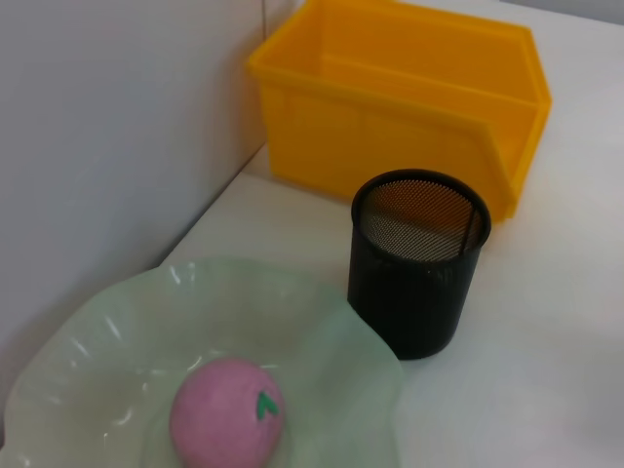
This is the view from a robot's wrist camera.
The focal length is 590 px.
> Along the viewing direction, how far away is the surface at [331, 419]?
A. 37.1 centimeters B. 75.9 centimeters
A
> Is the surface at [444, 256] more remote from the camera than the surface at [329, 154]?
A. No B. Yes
A
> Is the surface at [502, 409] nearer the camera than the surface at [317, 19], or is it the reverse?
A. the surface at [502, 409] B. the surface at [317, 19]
A
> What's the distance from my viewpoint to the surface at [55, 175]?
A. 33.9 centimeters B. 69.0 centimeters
A
